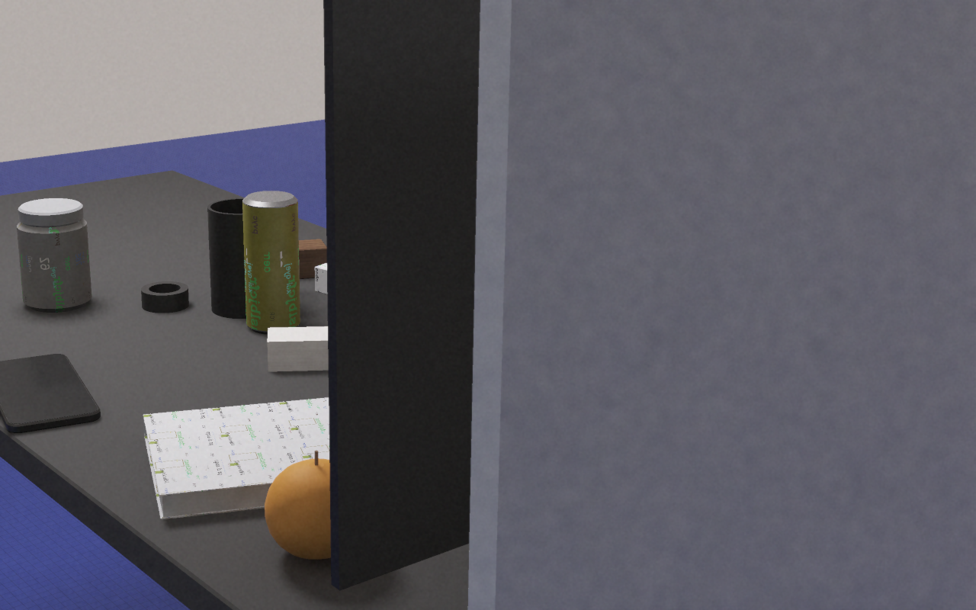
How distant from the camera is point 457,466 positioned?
2.708 feet

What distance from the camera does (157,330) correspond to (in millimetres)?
1417

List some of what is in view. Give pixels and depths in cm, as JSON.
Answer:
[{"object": "jar", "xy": [53, 255], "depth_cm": 143.7}, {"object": "can", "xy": [271, 260], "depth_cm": 138.5}]

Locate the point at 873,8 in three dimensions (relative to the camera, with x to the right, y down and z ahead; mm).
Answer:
(205, -157, 765)

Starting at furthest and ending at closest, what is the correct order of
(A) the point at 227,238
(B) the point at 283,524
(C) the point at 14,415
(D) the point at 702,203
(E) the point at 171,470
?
(A) the point at 227,238 > (C) the point at 14,415 > (E) the point at 171,470 > (B) the point at 283,524 > (D) the point at 702,203

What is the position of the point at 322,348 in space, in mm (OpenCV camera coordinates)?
(-152, 40, 1318)

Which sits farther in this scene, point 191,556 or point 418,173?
point 191,556

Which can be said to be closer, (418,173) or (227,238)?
(418,173)

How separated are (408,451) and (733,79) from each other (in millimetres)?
269

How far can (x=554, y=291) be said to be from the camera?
660 mm

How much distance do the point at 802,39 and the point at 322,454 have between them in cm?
53.0

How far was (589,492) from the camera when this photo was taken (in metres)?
0.71

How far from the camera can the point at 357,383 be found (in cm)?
76.2

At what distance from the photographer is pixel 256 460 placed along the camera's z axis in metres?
1.09

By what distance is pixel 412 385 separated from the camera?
0.79 m

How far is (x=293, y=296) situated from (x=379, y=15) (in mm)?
725

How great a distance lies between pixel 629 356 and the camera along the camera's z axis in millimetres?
706

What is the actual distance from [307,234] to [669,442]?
1.07 metres
